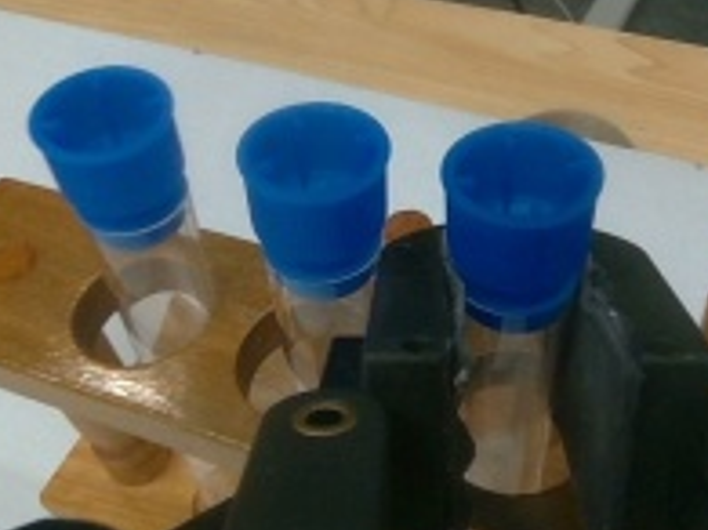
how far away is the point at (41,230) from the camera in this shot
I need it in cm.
~14.1 cm

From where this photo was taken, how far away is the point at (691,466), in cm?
~7.2 cm

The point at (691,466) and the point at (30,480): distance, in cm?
~18.0 cm

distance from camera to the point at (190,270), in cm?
~11.4 cm

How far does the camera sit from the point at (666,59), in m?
~0.321 m

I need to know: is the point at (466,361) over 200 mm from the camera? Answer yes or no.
no

